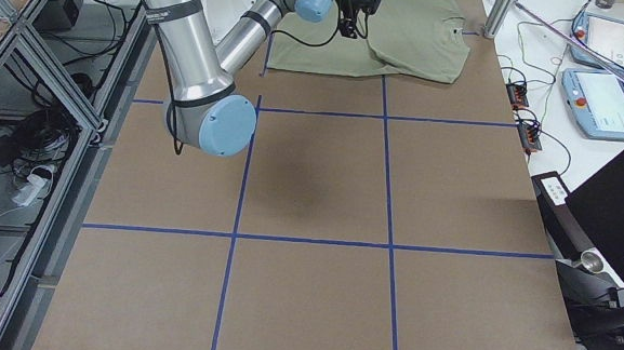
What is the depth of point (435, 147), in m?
1.18
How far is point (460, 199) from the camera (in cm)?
108.4
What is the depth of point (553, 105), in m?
1.39
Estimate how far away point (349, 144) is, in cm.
118.1
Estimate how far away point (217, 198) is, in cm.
108.2
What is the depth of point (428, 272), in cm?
97.0
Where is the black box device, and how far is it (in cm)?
(71, 9), 250.4 cm
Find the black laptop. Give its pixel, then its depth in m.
(608, 224), 0.901 m
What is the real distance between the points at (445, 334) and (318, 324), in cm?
28.3
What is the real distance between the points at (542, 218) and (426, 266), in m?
0.36
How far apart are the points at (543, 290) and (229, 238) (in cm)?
76.7
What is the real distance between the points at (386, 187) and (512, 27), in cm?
98.2
